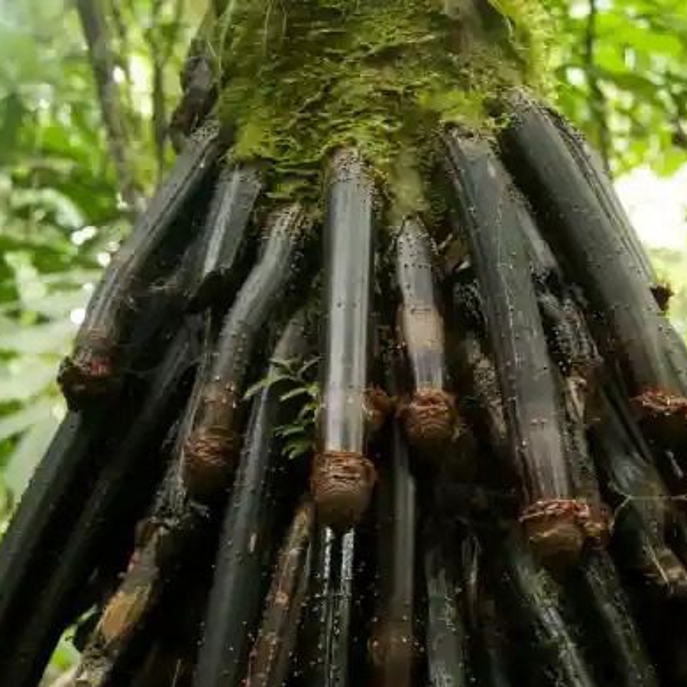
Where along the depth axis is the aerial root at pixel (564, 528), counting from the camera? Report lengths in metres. 1.516 m
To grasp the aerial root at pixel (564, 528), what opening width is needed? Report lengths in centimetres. 5.3 cm
